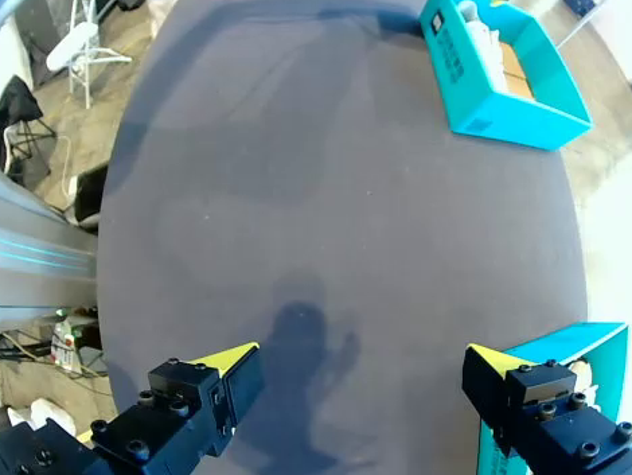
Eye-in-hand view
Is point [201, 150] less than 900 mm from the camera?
yes

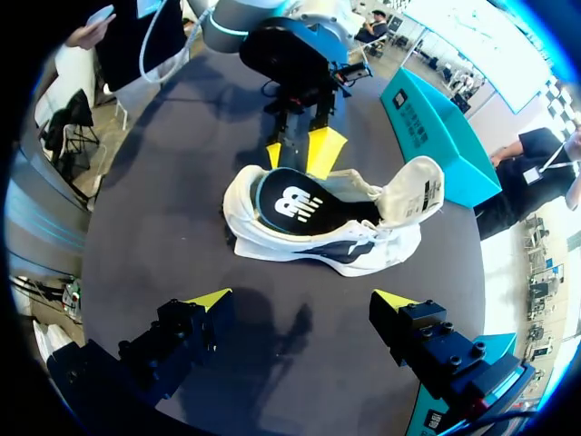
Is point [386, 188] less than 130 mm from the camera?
no

